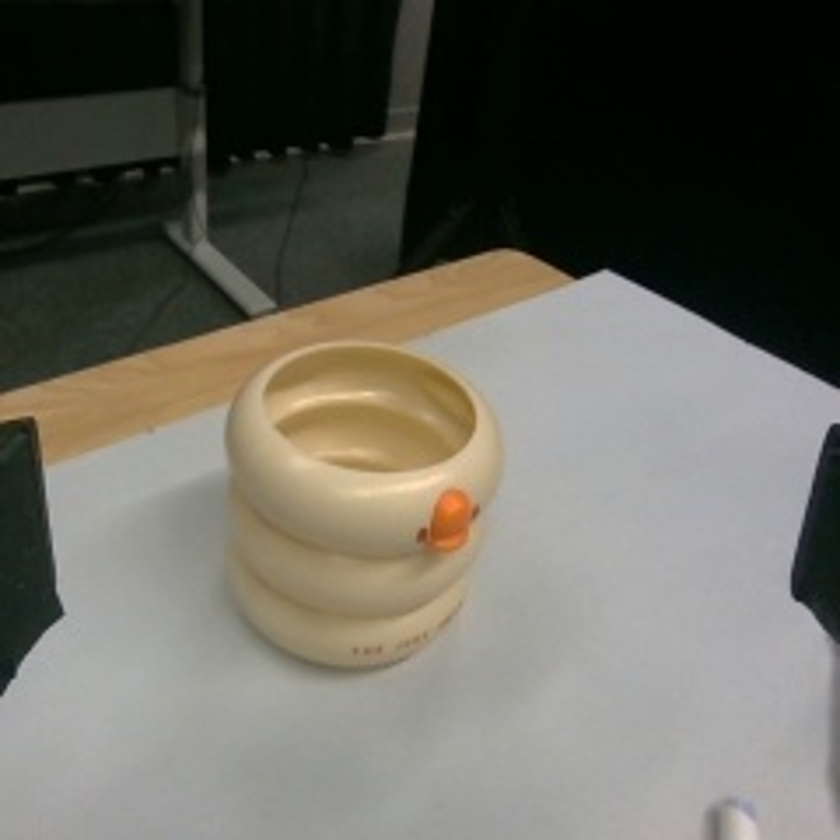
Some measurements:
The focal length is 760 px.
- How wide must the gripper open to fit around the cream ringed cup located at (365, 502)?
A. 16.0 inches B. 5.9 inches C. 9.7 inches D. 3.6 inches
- D
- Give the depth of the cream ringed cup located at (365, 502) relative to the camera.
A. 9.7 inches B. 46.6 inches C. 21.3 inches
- A
